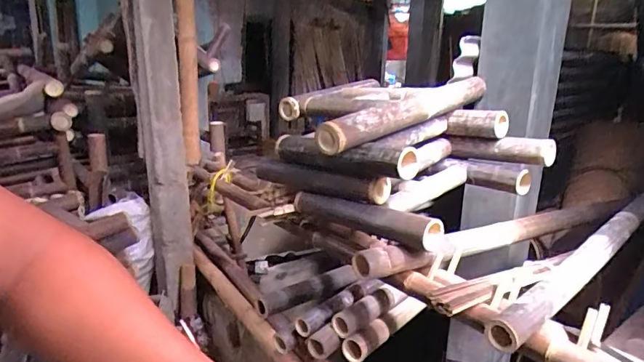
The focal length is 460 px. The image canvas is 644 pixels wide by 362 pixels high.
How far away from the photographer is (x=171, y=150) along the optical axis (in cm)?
197.0

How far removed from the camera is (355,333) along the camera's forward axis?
4.483ft

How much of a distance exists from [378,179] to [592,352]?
0.608 metres

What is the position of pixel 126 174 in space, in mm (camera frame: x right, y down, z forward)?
(-1012, -36, 2382)

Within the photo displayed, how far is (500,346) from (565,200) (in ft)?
5.511

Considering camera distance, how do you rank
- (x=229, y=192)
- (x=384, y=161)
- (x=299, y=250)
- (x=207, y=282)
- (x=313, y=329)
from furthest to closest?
(x=299, y=250) → (x=207, y=282) → (x=229, y=192) → (x=313, y=329) → (x=384, y=161)

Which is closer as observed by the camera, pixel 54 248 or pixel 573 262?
pixel 54 248

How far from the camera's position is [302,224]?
1513mm

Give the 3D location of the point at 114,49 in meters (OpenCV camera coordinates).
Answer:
(-1.040, -0.661, 2.311)

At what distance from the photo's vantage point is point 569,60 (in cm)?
216.7

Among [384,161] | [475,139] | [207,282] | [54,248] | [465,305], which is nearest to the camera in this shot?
[54,248]

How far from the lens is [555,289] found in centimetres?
101.9

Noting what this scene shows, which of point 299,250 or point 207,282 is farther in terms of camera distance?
point 299,250

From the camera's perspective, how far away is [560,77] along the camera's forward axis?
85.61 inches

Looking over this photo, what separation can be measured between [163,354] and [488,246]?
1.151 metres

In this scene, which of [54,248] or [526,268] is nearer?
[54,248]

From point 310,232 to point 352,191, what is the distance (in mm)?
302

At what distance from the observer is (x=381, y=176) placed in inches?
47.75

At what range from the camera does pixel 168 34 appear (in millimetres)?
1758

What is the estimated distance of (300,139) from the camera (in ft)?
4.538

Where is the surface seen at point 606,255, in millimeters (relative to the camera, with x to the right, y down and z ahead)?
(737, 193, 1194)

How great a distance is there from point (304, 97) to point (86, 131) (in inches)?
56.58

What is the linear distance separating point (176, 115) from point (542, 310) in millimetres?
1577
